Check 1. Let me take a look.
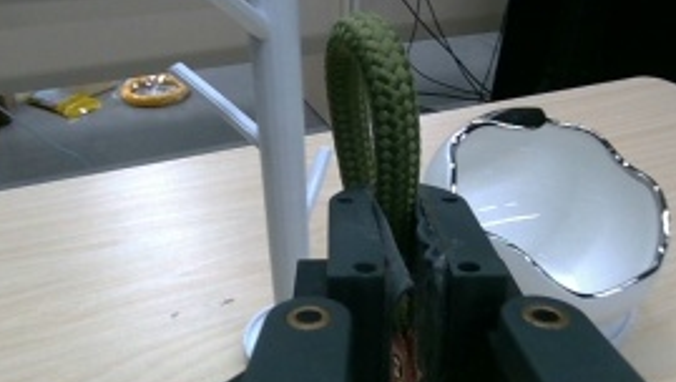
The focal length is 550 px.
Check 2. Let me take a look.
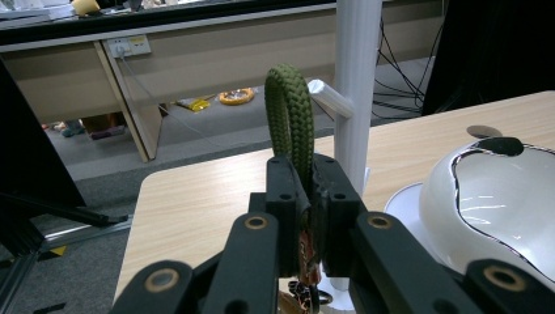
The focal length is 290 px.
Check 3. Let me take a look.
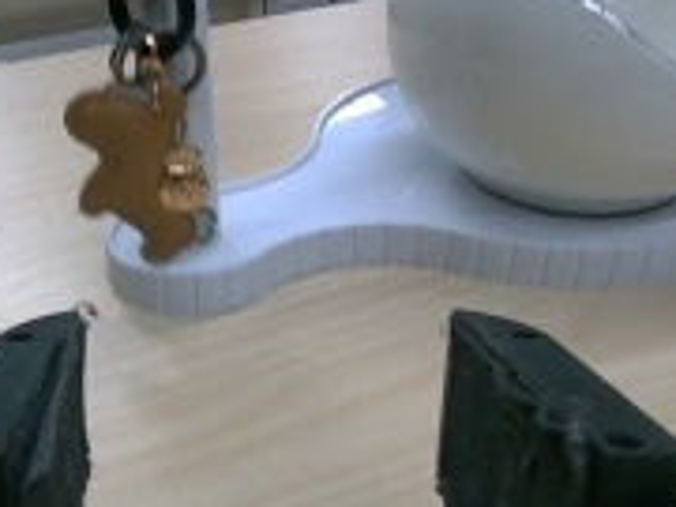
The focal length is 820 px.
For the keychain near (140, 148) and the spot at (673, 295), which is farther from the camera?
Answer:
spot at (673, 295)
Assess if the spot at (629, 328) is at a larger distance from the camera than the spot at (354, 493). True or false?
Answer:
True
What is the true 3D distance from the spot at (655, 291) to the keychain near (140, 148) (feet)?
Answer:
0.5
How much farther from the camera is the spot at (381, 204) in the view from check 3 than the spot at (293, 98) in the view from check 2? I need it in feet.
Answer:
0.6
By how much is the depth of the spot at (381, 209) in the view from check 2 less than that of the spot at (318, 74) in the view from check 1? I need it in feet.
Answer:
5.9
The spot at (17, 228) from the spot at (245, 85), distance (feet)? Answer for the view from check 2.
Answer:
3.8
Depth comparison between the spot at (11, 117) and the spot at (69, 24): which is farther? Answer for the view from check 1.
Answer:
spot at (11, 117)
